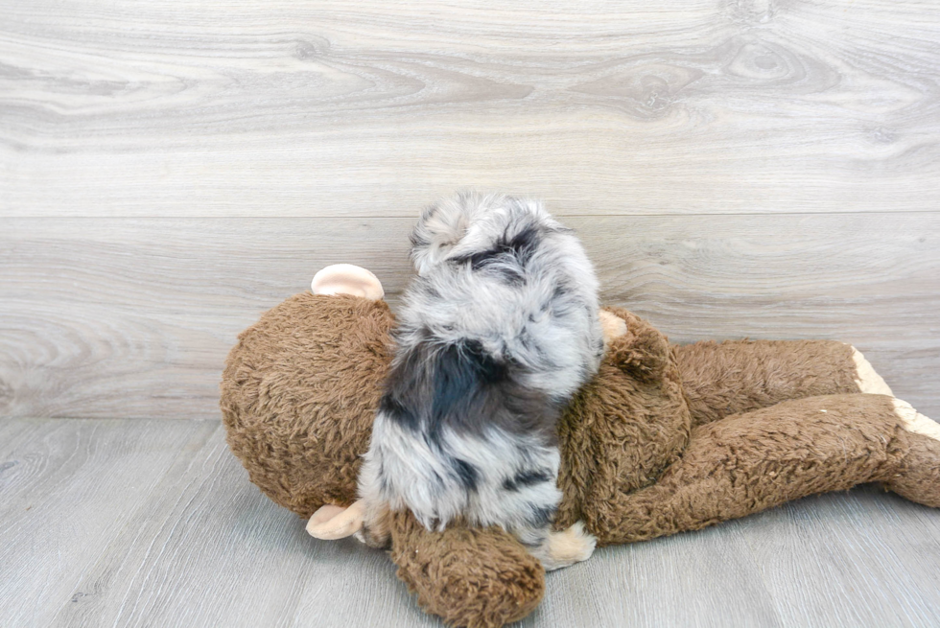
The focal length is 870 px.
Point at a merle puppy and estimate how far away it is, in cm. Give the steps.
Position in the image: (485, 374)
Edges: (465, 521), (511, 198)
Size in the image = √((511 - 465)² + (521 - 198)²) = 326 px
Real size ≈ 22.0 cm
Depth = focal length · real size / size in the image = 870 · 22.0 / 326 = 58.7 cm
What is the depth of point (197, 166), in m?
0.76
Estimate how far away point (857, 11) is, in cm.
70.2
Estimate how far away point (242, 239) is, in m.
0.78
